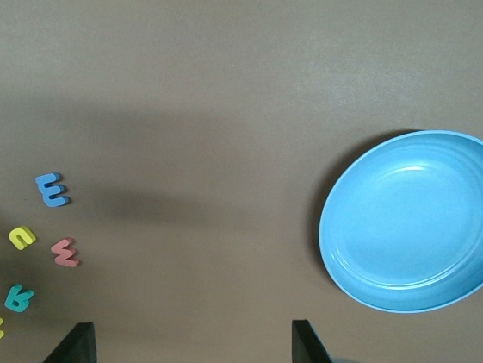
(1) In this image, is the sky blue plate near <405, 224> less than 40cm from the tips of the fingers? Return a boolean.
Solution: True
